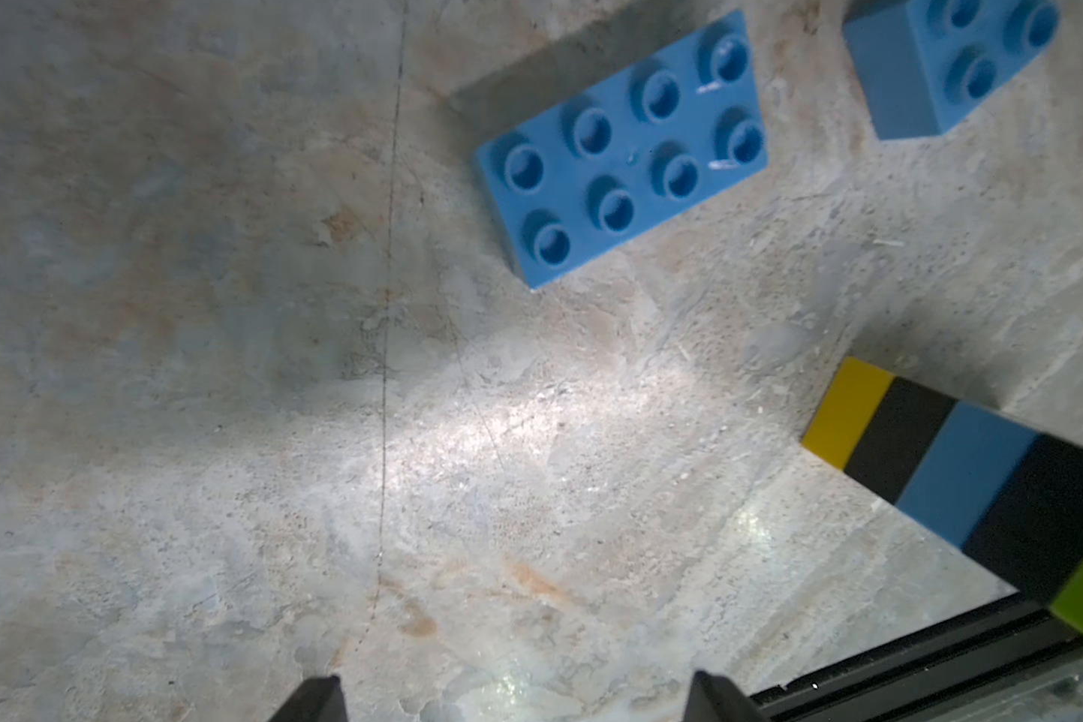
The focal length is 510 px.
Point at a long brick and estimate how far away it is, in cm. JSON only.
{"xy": [618, 151], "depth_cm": 11.2}
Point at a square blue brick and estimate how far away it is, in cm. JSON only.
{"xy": [948, 47], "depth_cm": 11.7}
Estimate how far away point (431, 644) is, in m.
0.18
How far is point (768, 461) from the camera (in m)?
0.18
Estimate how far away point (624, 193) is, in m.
0.11
